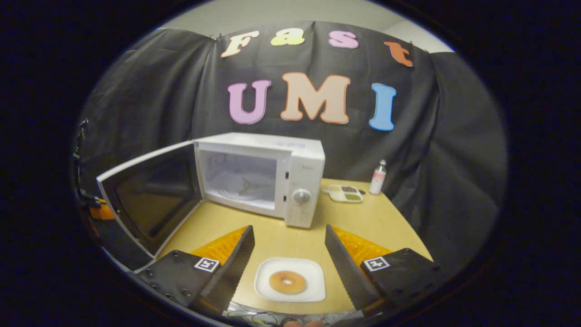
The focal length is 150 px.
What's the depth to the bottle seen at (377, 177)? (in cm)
About 60.3 centimetres.
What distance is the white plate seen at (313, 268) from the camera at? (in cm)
25.6 centimetres from the camera.
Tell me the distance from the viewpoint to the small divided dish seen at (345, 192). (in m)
I'd say 0.606 metres.
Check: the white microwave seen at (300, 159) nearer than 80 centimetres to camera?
Yes
